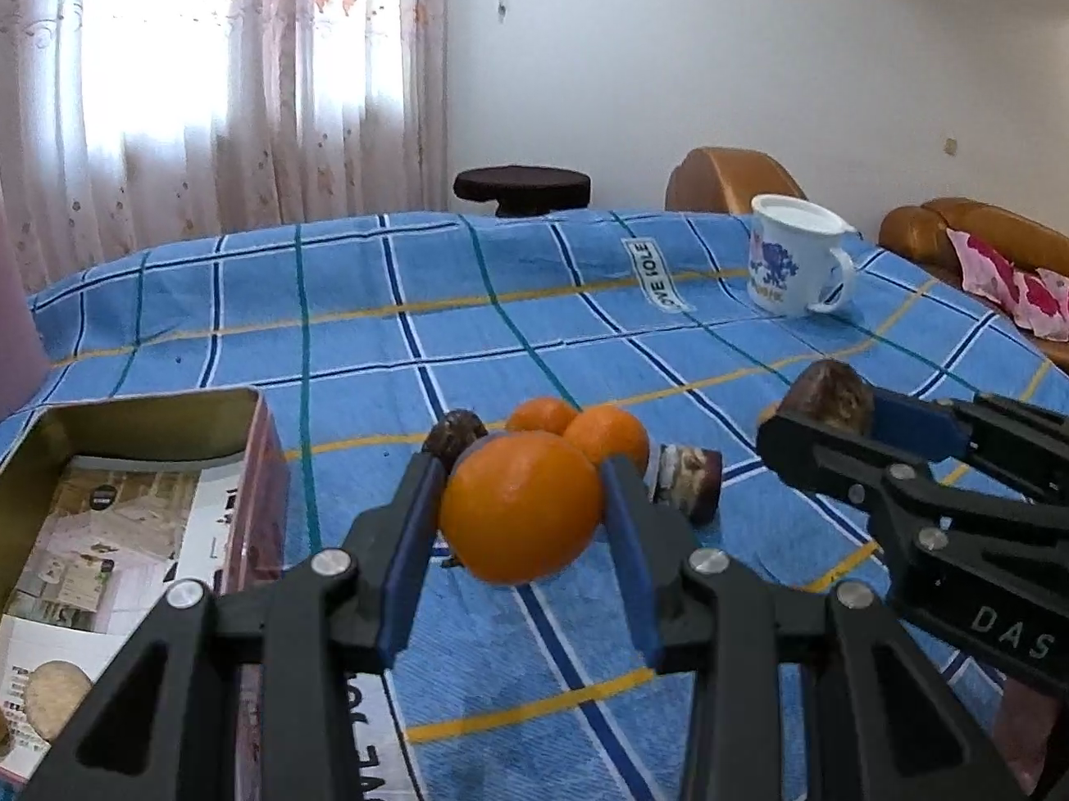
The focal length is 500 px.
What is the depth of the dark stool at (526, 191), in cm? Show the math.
Physical size ≈ 58.1 cm
Endpoints: (453, 191), (589, 191)
Size in pixels = 589 − 453 = 136 px
Distance from the camera = focal length × physical size / size in pixels = 500 × 58.1 / 136 = 213.6 cm
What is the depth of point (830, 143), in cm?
209.4
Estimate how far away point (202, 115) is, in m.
1.016
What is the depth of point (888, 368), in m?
0.332
